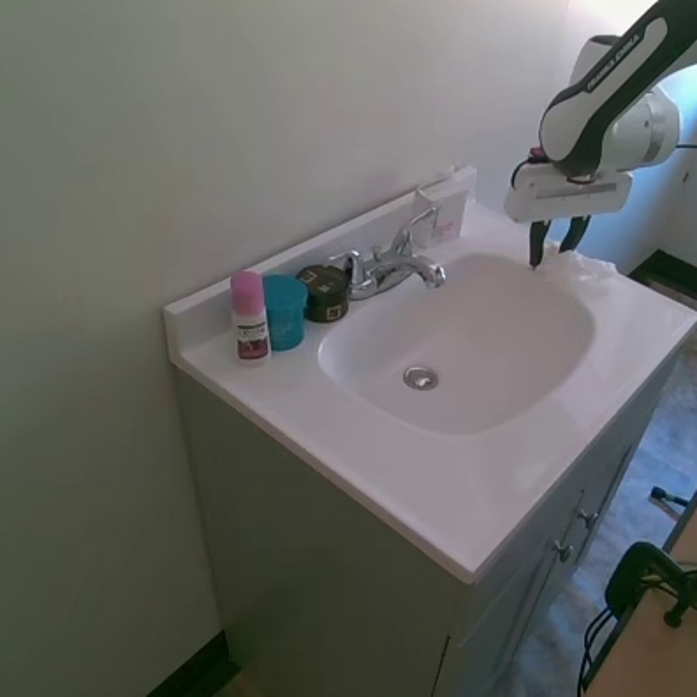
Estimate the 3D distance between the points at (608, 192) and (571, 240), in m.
0.092
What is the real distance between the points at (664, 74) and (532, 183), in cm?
27.5
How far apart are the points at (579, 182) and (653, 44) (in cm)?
29.4
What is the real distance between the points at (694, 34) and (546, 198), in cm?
34.6
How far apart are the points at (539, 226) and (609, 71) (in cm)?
31.2
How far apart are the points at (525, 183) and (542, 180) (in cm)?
2.7
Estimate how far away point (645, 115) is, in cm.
81.6
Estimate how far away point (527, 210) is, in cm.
98.7
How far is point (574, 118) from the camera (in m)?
0.785
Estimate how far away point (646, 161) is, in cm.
85.2
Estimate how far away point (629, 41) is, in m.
0.710
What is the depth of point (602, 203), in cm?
103.7
